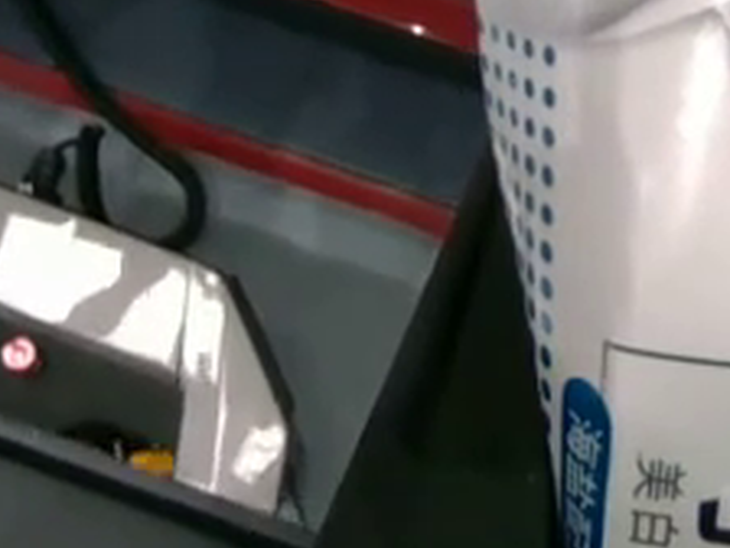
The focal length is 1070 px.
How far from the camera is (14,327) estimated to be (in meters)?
0.949

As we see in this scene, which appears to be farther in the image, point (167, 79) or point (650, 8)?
point (167, 79)

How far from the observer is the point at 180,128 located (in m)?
1.133

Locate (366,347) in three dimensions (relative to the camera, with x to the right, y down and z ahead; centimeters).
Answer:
(-0.1, 7.8, 116.8)

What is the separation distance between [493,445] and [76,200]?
1088mm

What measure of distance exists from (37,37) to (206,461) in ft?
1.559

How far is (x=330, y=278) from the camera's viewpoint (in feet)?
3.861

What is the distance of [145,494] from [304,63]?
2.877ft

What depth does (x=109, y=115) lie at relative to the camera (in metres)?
1.122

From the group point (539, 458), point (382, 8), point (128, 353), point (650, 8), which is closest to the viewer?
point (650, 8)

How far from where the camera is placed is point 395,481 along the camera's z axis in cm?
8.1

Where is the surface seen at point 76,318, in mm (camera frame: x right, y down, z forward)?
(-236, 34, 953)

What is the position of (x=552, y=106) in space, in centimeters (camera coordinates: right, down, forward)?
(1.1, -1.0, 6.5)

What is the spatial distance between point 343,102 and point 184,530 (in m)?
0.868

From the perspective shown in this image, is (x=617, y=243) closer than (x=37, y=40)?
Yes

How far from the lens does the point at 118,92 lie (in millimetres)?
1127

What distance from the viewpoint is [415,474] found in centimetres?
8.1

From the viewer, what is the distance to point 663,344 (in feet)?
0.217

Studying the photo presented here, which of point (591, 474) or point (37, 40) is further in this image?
point (37, 40)

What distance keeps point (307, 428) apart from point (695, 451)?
1.112 m

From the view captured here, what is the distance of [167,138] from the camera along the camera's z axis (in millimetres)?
1153

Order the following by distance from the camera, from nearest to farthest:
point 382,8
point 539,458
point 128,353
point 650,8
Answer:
point 650,8, point 539,458, point 382,8, point 128,353
